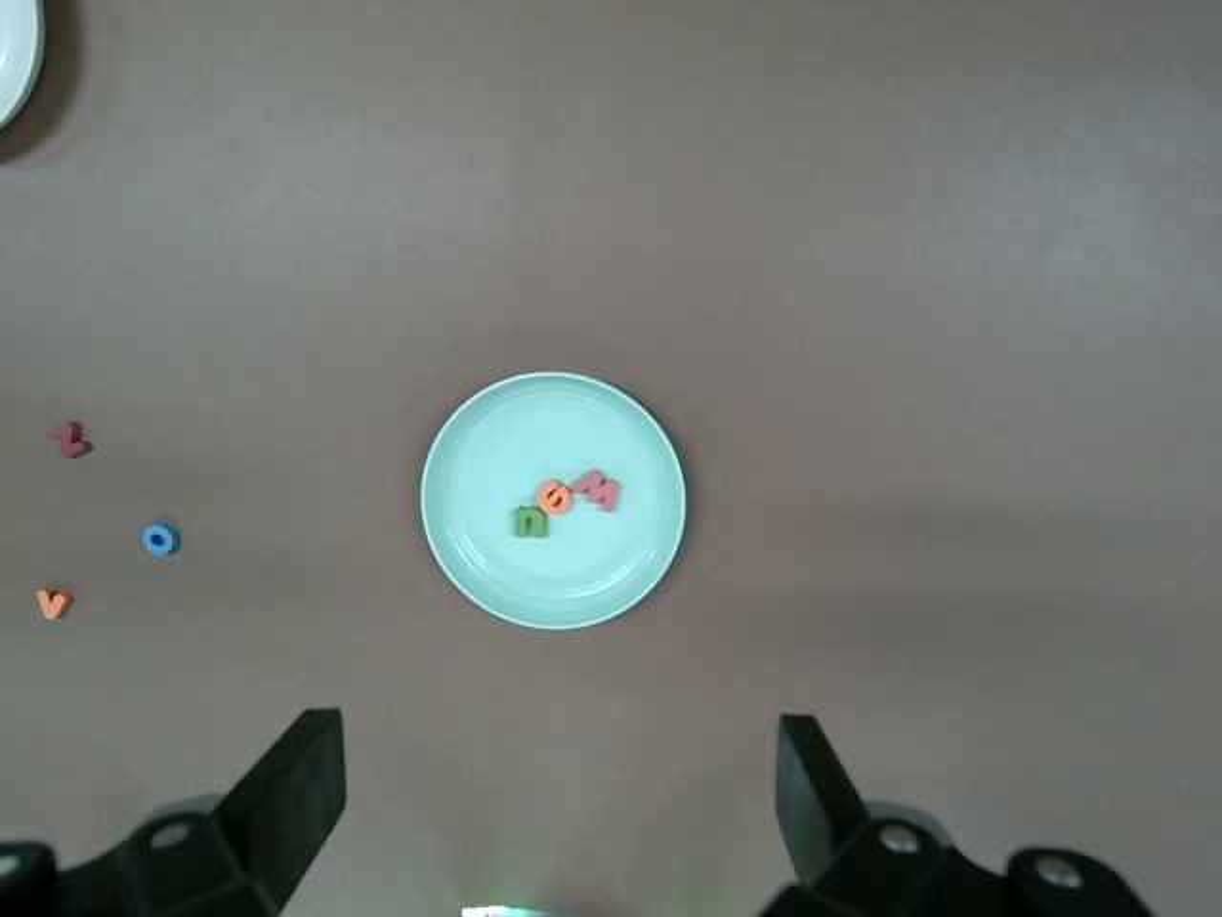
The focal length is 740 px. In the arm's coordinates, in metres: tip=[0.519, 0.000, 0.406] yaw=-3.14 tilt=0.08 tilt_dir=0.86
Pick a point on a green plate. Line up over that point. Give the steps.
Green plate: at (470, 535)
Going straight down, the gripper lands at: (624, 446)
Gap right in the image ≈ -0.120 m
Gap up in the image ≈ -0.070 m
Image right, in the arm's axes = (cos(yaw), sin(yaw)) = (cos(-3.14), sin(-3.14)) = (-1.000, -0.002)
Image up, in the arm's axes = (-sin(yaw), cos(yaw)) = (0.002, -1.000)
Move = gap right × image right + gap up × image up = -0.120 × (-1.000, -0.002) + (-0.070) × (0.002, -1.000) = (0.120, 0.070) m
Target = tip + move = (0.519, 0.000) + (0.120, 0.070) = (0.639, 0.070) m
Distance to move = √(0.120² + 0.070²) = 0.139 m
Lined up before the move (within 0.02 m)? 0.139 ≥ 0.02, so no
